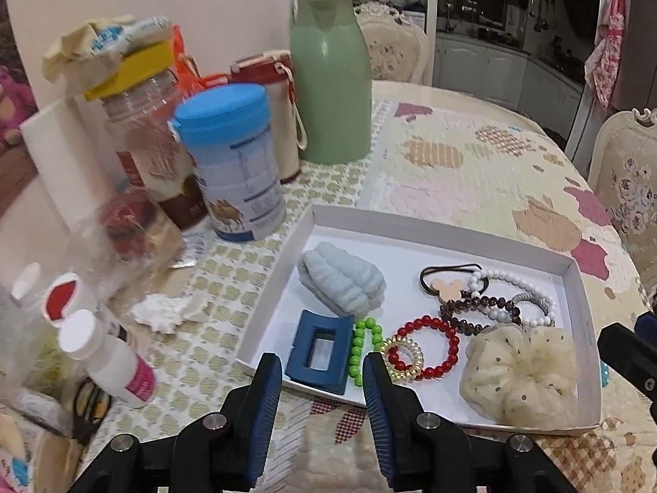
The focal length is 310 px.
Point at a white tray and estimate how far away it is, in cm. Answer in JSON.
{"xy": [375, 237], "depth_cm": 36.9}
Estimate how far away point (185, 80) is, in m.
0.420
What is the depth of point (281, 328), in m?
0.300
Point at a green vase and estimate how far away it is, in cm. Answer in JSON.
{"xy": [329, 52], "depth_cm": 34.7}
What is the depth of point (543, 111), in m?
1.937
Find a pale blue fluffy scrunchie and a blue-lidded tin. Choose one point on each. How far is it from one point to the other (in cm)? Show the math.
Pale blue fluffy scrunchie: pixel (349, 285), depth ≈ 28.2 cm
Blue-lidded tin: pixel (222, 124), depth ≈ 26.0 cm
Gap across the image ≈ 19.4 cm
Depth gap = 28.2 - 26.0 = 2.2 cm
Total distance = √(gap across the image² + depth gap²) = √(19.4² + 2.2²) = 19.5 cm
